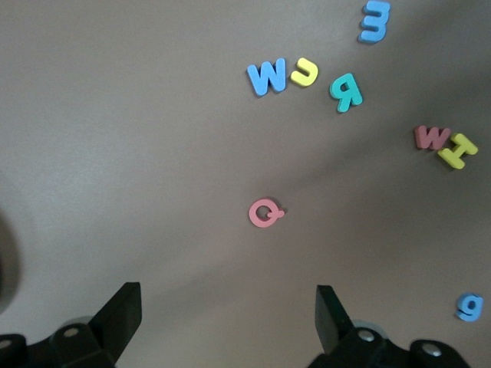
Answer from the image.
(1) Lining up with the blue letter @ (259,77) — what's the left/right and up/down move for the gripper, in mm?
Solution: 22 mm right, 162 mm up
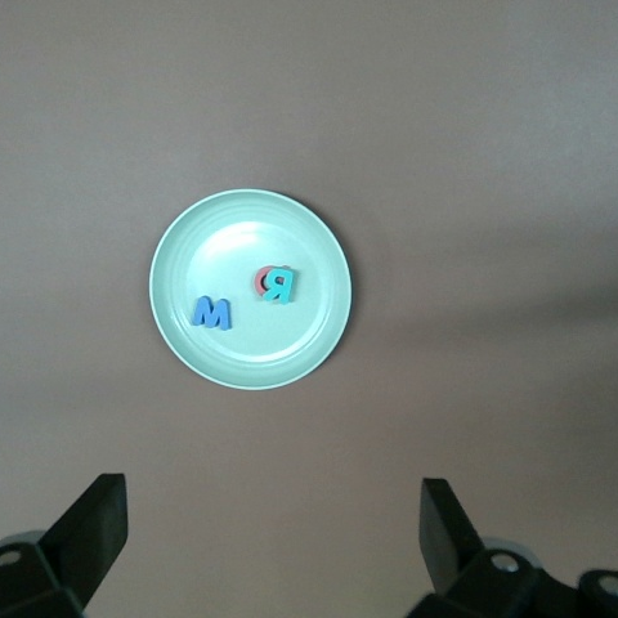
(2) Lining up with the mint green plate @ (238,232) — what's the left/right and up/down move for the gripper, in mm?
Solution: 58 mm left, 114 mm up
